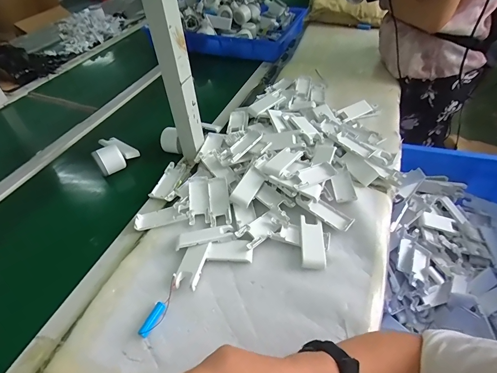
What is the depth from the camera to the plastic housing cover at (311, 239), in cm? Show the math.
Edge pixels: (303, 215), (306, 268)
True size parallel to the image plane ~ 9.3 cm
Apparent size = sqrt((306 - 303)**2 + (268 - 215)**2) = 53 px
Focal length ~ 300 px
Depth = focal length * true size / apparent size = 300 * 9.3 / 53 = 52.6 cm
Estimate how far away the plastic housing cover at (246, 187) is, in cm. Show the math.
Edge pixels: (259, 171), (236, 204)
True size parallel to the image plane ~ 7.8 cm
Apparent size = sqrt((259 - 236)**2 + (204 - 171)**2) = 40 px
Depth = focal length * true size / apparent size = 300 * 7.8 / 40 = 58.5 cm
